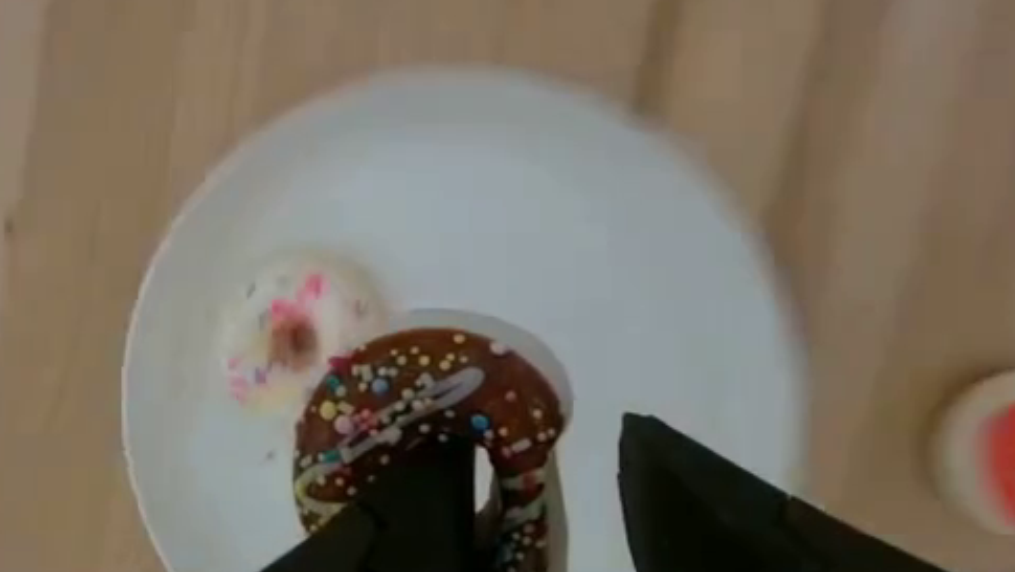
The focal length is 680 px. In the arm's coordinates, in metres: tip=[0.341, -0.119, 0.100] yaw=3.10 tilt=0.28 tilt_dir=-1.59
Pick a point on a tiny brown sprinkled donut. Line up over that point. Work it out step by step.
Tiny brown sprinkled donut: pixel (411, 424)
Going straight down, the gripper lands at: (540, 432)
Offset right in the picture ≈ -0.018 m
Offset up in the picture ≈ 0.005 m
Picture right, in the arm's axes = (cos(yaw), sin(yaw)) = (cos(3.10), sin(3.10)) = (-0.999, 0.042)
Picture up, in the arm's axes = (-sin(yaw), cos(yaw)) = (-0.042, -0.999)
Move = offset right × picture right + offset up × picture up = -0.018 × (-0.999, 0.042) + 0.005 × (-0.042, -0.999) = (0.018, -0.006) m
New position = tip + move = (0.341, -0.119) + (0.018, -0.006) = (0.359, -0.125) m
Distance to move = √(0.018² + (-0.006)²) = 0.019 m
Already lined up (within 0.02 m)? 0.019 < 0.02, so yes
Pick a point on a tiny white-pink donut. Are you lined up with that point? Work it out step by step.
Tiny white-pink donut: pixel (289, 330)
Going straight down, the gripper lands at: (540, 432)
Offset right in the picture ≈ -0.067 m
Offset up in the picture ≈ 0.008 m
Picture right, in the arm's axes = (cos(yaw), sin(yaw)) = (cos(3.10), sin(3.10)) = (-0.999, 0.042)
Picture up, in the arm's axes = (-sin(yaw), cos(yaw)) = (-0.042, -0.999)
Move = offset right × picture right + offset up × picture up = -0.067 × (-0.999, 0.042) + 0.008 × (-0.042, -0.999) = (0.067, -0.011) m
New position = tip + move = (0.341, -0.119) + (0.067, -0.011) = (0.408, -0.130) m
Distance to move = √(0.067² + (-0.011)²) = 0.068 m
Lined up (within 0.02 m)? 0.068 ≥ 0.02, so no
